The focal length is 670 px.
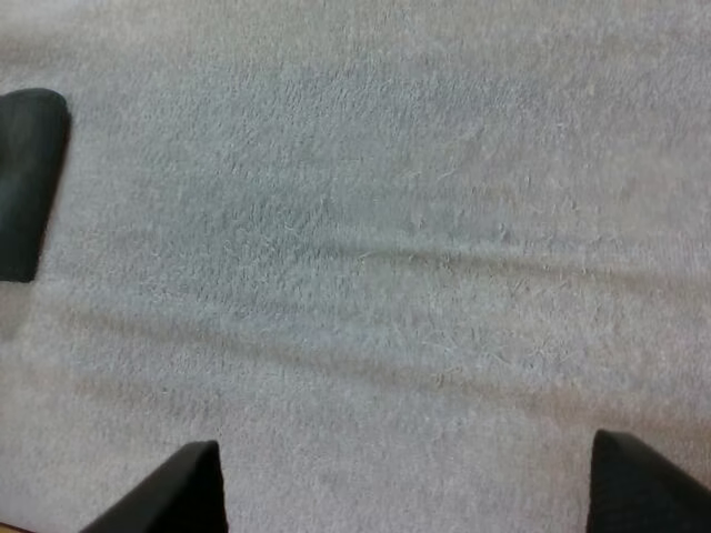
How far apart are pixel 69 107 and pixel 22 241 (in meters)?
0.10

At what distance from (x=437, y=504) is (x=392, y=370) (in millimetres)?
72

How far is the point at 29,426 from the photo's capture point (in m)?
0.45

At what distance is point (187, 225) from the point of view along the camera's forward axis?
43.4 centimetres

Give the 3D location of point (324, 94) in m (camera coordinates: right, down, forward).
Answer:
(-0.024, -0.113, 0.421)

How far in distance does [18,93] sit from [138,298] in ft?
0.65

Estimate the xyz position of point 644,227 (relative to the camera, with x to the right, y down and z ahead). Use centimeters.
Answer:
(13.9, -2.4, 33.6)

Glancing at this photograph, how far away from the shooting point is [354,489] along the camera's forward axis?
0.36 m

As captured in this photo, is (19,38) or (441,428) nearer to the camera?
(441,428)

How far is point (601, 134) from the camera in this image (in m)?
0.35

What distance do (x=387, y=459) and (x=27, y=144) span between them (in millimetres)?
343

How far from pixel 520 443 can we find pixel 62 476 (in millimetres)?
286

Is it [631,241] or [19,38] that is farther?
[19,38]

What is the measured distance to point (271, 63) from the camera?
0.44 meters

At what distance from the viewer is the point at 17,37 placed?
0.53 meters

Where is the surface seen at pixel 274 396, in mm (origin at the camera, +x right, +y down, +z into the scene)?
(-52, 70, 392)

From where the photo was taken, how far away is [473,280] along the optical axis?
361mm

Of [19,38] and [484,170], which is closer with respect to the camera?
[484,170]

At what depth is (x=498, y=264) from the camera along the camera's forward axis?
359 millimetres

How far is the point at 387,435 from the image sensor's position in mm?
359

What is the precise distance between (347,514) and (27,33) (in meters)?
0.43
